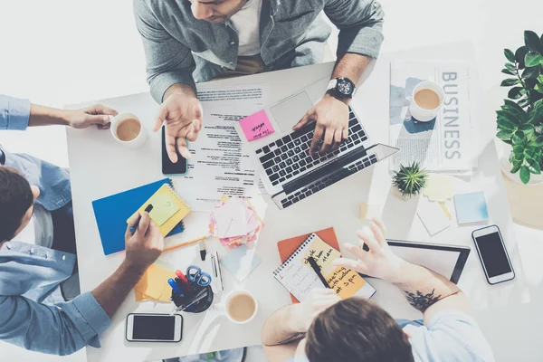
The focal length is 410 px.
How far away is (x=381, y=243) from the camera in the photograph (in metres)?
1.13

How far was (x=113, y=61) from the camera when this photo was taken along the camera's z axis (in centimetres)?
209

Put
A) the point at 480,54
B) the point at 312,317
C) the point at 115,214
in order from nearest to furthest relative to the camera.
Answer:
the point at 312,317
the point at 115,214
the point at 480,54

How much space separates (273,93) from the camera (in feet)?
4.22

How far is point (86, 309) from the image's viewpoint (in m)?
1.17

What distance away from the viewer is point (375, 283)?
3.90ft

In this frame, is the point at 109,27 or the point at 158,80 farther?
the point at 109,27

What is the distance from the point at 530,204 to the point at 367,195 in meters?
0.64

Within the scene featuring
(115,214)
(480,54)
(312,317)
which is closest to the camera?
(312,317)

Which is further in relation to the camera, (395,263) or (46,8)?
(46,8)

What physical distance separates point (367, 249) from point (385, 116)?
0.41 m

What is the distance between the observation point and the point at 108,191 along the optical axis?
1.27 m

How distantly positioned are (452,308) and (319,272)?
14.5 inches

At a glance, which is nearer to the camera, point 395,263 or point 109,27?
point 395,263

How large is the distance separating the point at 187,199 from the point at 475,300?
88 cm

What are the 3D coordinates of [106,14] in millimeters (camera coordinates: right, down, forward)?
(-847, -851, 2121)

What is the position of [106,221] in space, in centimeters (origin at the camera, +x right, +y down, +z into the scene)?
(-50, 12, 125)

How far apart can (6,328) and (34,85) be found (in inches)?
54.6

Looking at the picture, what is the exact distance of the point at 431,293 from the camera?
1132 mm

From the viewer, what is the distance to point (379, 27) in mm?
1331

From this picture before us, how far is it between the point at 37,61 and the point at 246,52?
4.23 feet

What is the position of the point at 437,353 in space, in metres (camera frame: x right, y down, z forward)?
(0.42, 0.43, 1.04)

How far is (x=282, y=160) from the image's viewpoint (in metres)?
1.24
